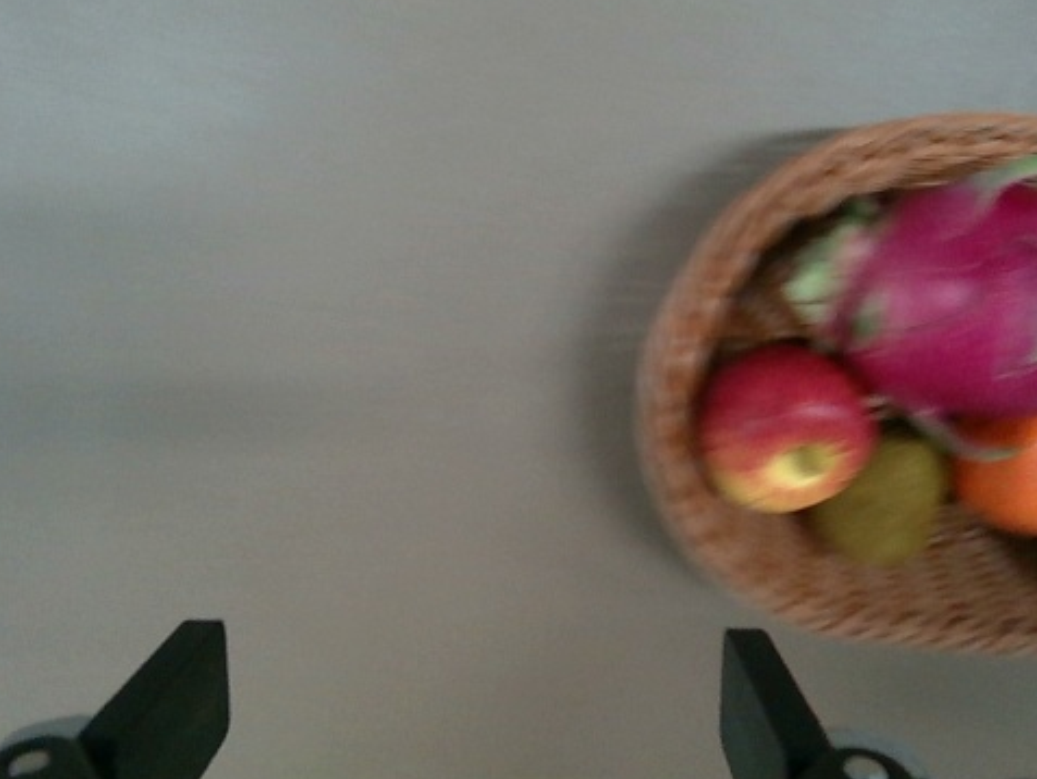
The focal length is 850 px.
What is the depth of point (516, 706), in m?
0.485
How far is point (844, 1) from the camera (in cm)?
38.8
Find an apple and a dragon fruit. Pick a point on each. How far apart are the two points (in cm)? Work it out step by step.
Apple: at (785, 425), depth ≈ 36.1 cm
Dragon fruit: at (988, 299), depth ≈ 32.2 cm
Gap across the image ≈ 8.4 cm
Depth gap = 36.1 - 32.2 = 3.9 cm
Total distance = sqrt(gap across the image^2 + depth gap^2) = sqrt(8.4^2 + 3.9^2) = 9.3 cm
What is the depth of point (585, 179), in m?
0.411
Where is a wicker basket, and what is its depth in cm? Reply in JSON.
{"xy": [979, 592], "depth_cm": 41.4}
